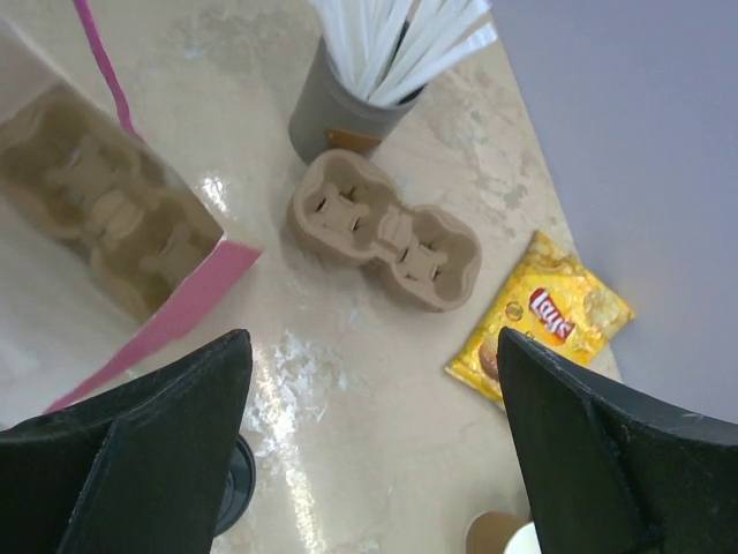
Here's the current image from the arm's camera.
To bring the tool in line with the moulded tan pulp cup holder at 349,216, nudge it left.
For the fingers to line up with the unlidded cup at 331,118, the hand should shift 4.3 centimetres left.
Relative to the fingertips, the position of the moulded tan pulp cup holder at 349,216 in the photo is higher.
